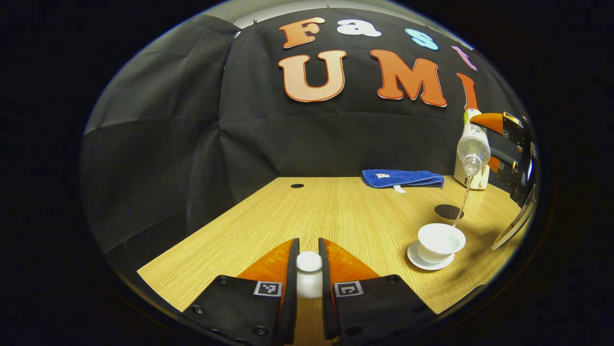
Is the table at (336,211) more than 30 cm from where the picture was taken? yep
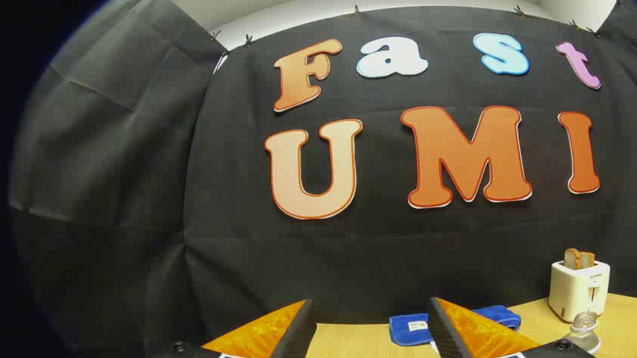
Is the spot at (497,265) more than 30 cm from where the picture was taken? yep
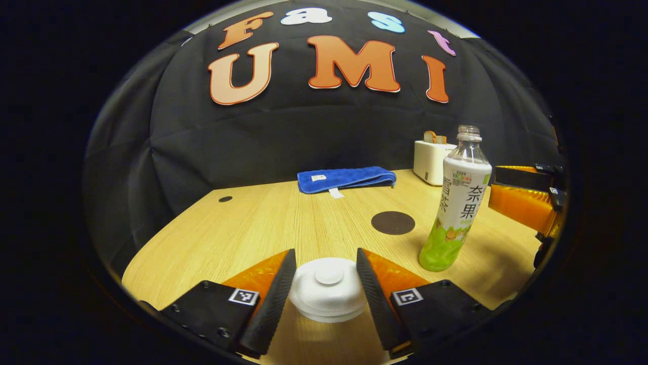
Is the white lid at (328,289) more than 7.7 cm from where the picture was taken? yep
